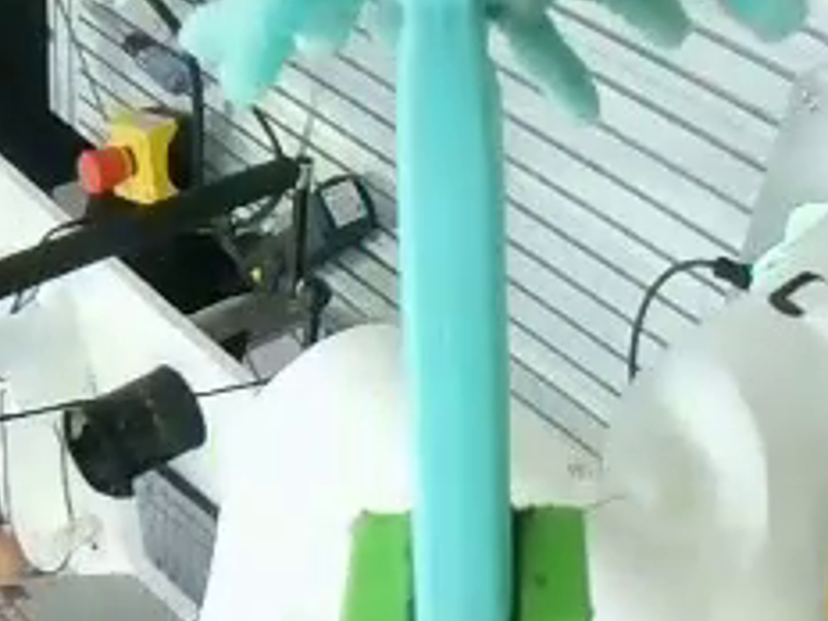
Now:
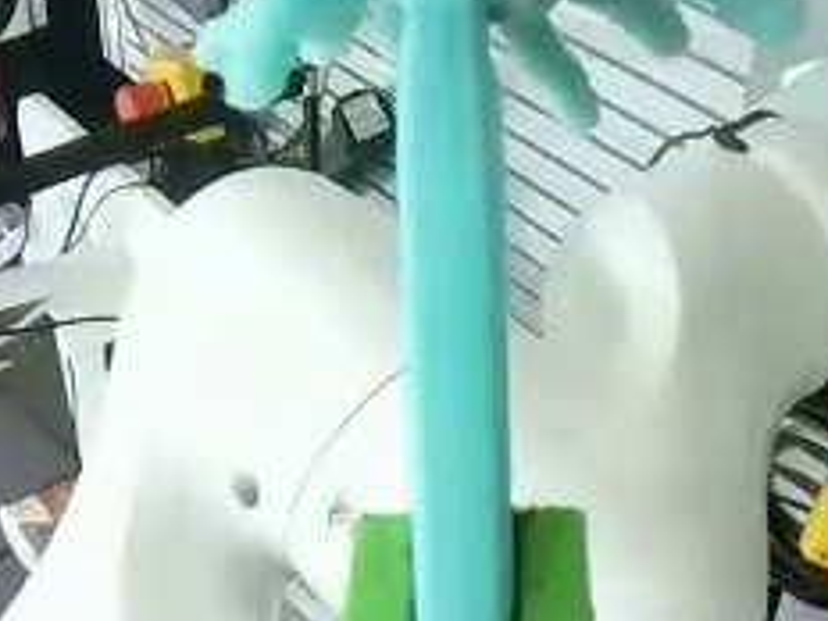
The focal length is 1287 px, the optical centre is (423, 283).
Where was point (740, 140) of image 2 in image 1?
[792, 304]
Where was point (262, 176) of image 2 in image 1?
[368, 337]
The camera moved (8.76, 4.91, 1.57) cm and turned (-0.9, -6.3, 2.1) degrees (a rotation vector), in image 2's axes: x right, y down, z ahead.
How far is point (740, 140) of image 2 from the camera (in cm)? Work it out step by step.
Match in image 1: (792, 304)
Lens distortion: too large to triangulate
Depth by eye ≈ 49.3 cm
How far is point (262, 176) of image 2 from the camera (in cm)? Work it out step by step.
Match in image 1: (368, 337)
Lens distortion: small
Without the rotation = (368, 337) rotated by (0.9, 6.3, -2.1) degrees = (511, 316)
Disparity in x = 511 - 262 = 249 px
Pixels from centre = 511 - 423 = 88 px
Depth = (focal length · move right - pixels from centre · move ahead) / disparity = (1287 · 8.76 - 88 · 1.57) / 249 = (11274.12 - 138.16) / 249 = 11135.96 / 249 = 44.7 cm
